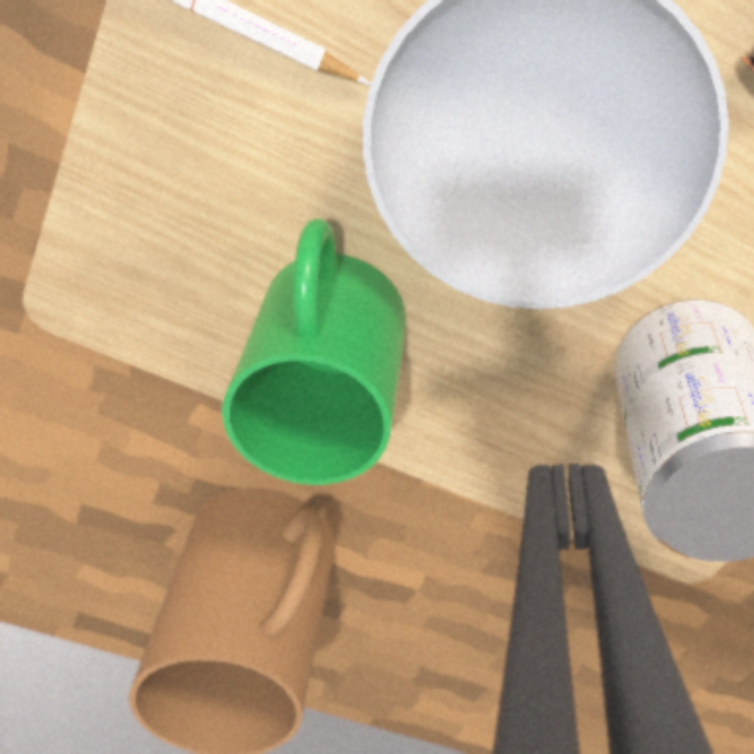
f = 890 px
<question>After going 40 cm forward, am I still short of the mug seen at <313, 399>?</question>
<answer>No</answer>
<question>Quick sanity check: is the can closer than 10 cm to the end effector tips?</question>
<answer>No</answer>
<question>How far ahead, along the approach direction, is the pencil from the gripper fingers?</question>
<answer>25.9 cm ahead.</answer>
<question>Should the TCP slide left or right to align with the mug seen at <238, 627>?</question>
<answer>I'd say left.</answer>
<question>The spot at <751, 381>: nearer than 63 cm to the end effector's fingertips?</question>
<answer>Yes</answer>
